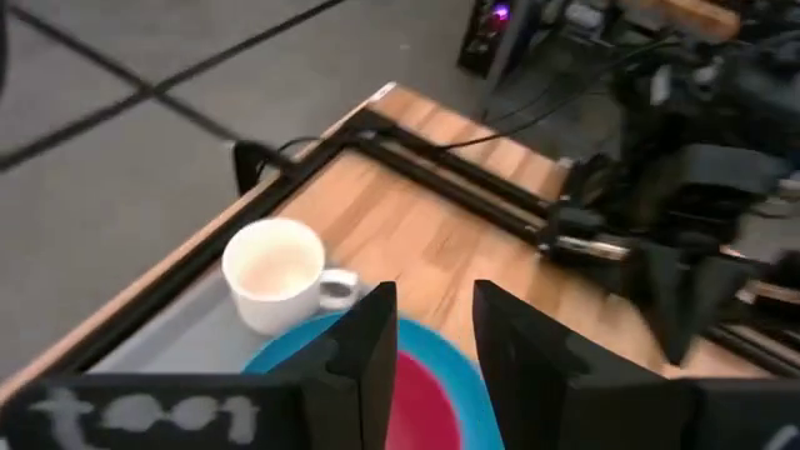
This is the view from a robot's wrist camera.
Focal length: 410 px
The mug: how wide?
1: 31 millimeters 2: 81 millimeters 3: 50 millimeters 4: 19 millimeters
2
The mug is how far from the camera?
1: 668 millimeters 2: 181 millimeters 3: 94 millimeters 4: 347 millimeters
4
